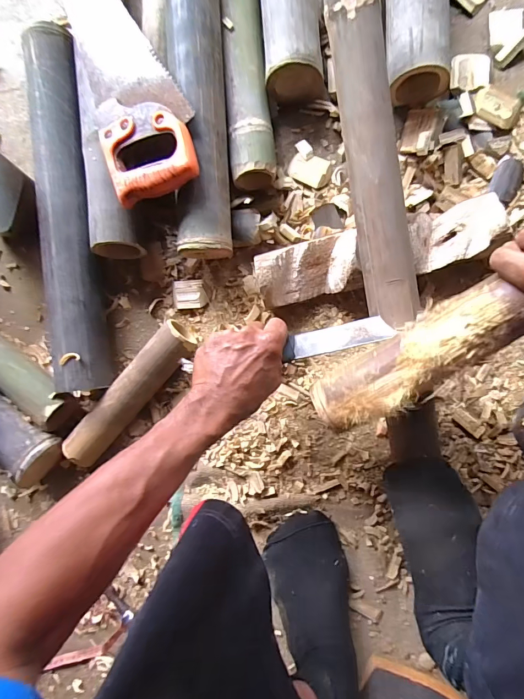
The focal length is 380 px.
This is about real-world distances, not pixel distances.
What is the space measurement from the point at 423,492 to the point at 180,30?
0.61 m

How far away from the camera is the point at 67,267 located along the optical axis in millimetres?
506

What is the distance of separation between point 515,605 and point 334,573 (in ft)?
0.73

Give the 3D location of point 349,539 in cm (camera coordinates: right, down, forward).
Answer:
(11.6, 25.2, 50.8)

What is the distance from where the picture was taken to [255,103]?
489 mm

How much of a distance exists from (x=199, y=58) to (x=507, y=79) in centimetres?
39.7

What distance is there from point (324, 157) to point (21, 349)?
0.53 meters

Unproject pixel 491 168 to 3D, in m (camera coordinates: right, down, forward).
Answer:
(0.292, -0.230, 0.489)

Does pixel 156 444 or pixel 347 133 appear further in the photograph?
pixel 347 133

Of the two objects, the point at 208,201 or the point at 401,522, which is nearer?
the point at 401,522

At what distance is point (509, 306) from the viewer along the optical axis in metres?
0.33

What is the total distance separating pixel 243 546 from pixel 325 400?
6.31 inches

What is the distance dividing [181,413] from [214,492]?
214 mm

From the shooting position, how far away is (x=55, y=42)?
0.52 m

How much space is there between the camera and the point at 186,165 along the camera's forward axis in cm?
44.4

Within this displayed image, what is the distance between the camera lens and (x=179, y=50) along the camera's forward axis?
46.7 cm

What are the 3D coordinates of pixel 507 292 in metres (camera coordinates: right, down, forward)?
(0.216, -0.050, 0.337)

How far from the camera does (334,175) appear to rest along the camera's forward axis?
0.52 m

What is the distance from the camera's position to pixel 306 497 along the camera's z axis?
1.711 feet

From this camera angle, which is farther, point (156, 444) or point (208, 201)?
point (208, 201)

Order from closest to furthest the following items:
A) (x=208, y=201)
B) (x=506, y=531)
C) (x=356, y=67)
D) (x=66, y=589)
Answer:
(x=66, y=589) < (x=506, y=531) < (x=356, y=67) < (x=208, y=201)

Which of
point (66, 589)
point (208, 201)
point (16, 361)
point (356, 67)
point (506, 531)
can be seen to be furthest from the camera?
point (16, 361)

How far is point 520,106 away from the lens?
0.49 meters
